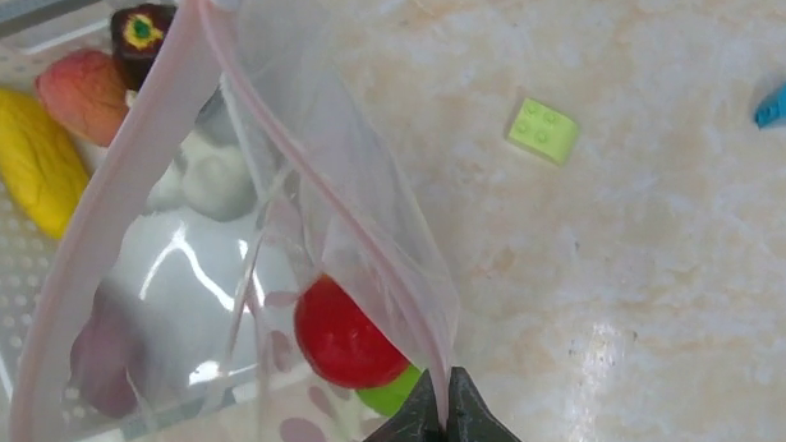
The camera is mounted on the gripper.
Hey, how wide's the light green block at (545, 129)?
Answer: About 3.4cm across.
Sanity check: how long is the light green block at (545, 129) really?
Answer: Best guess, 4.9cm.
How far is the light green block at (545, 129) from where the picture was taken?
Answer: That's 41.5cm.
